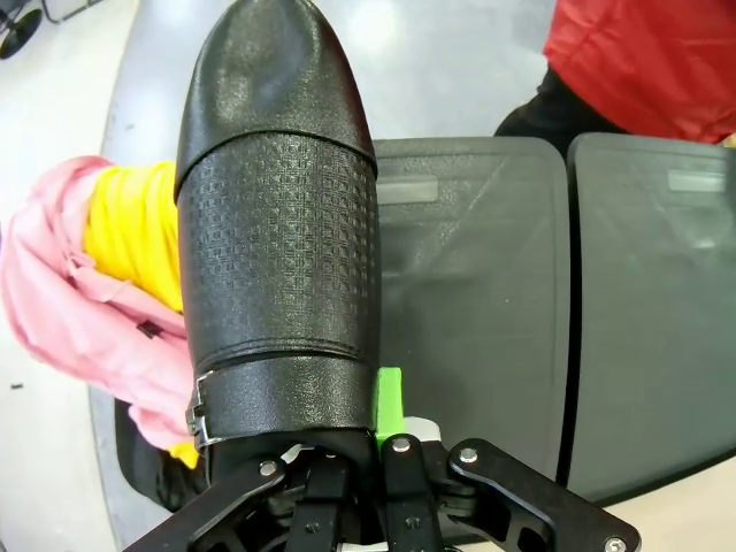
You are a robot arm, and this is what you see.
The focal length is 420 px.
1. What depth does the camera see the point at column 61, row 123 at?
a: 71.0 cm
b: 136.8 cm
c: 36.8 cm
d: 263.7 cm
b
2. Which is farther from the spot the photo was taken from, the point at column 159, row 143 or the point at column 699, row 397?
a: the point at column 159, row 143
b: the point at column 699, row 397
a
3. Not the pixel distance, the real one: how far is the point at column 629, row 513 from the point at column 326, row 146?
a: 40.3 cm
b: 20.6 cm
a
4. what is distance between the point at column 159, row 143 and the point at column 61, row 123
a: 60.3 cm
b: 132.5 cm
a
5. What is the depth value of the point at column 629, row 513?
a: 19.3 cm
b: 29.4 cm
b
